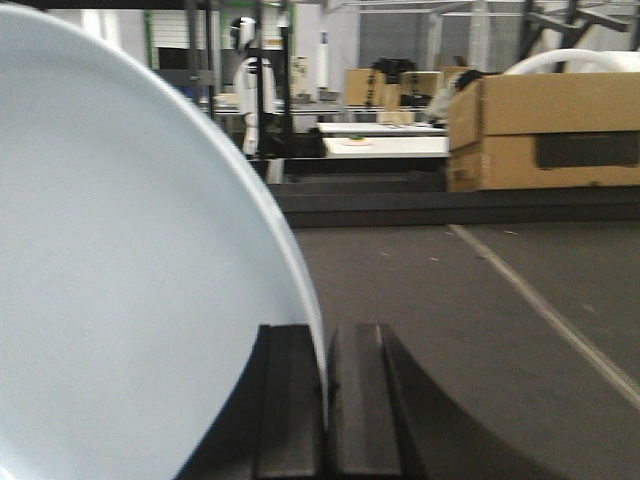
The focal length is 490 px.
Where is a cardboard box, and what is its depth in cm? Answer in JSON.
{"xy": [543, 130], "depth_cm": 112.4}
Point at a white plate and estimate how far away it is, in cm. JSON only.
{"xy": [150, 252], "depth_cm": 14.1}
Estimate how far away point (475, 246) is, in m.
1.055
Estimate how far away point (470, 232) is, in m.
1.143
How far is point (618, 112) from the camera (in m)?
1.124
